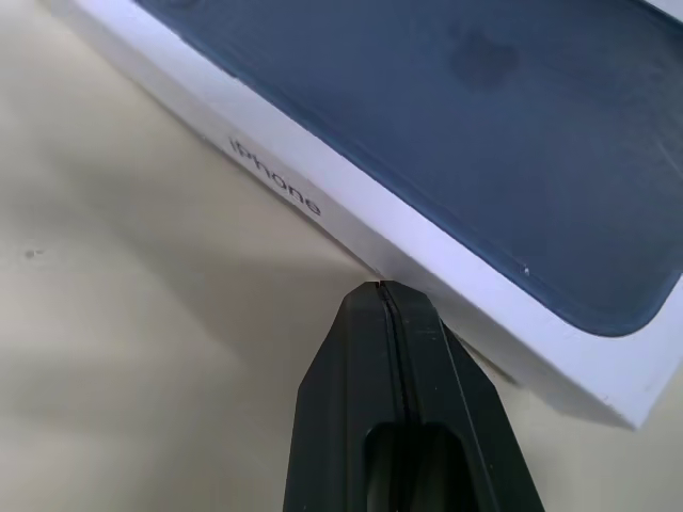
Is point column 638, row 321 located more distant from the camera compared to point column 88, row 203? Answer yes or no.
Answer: No.
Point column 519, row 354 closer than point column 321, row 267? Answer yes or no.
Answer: Yes.
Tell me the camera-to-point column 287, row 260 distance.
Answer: About 10.7 centimeters.
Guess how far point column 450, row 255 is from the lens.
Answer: About 8.1 centimeters.
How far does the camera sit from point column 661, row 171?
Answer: About 8.8 centimeters.
